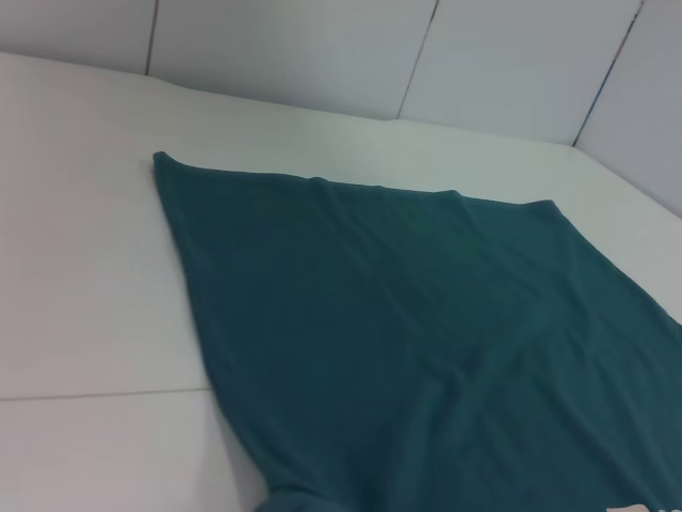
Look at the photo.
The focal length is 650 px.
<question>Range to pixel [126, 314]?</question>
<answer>~45.5 cm</answer>
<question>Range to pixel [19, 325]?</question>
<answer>~41.7 cm</answer>
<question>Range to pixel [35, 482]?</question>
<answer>~32.9 cm</answer>
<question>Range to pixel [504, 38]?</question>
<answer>~104.5 cm</answer>
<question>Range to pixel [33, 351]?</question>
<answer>~40.2 cm</answer>
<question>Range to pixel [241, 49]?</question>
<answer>~91.0 cm</answer>
